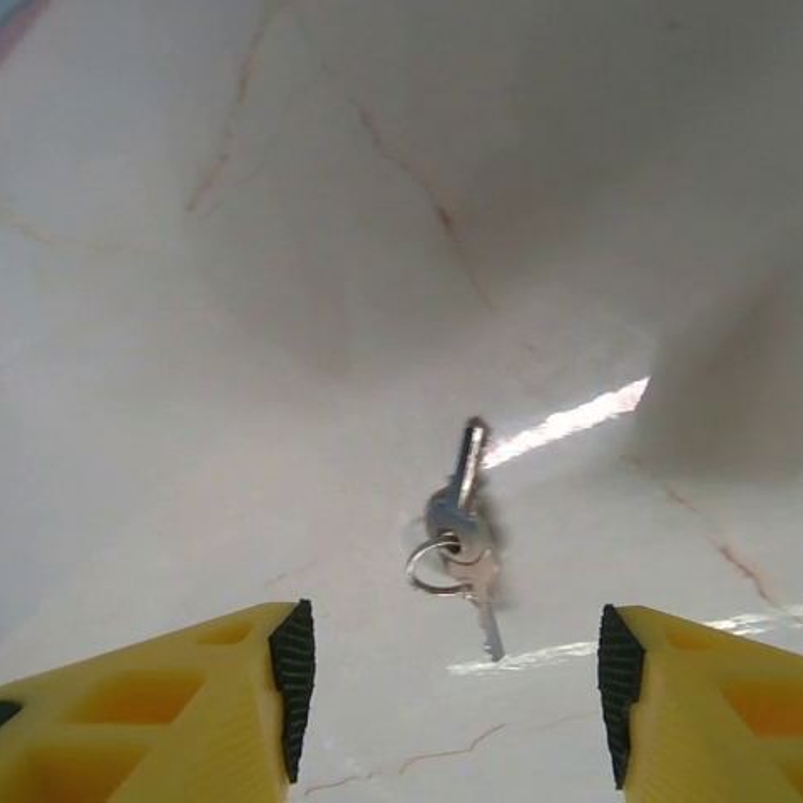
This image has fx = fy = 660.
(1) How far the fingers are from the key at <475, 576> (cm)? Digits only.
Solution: 3.8
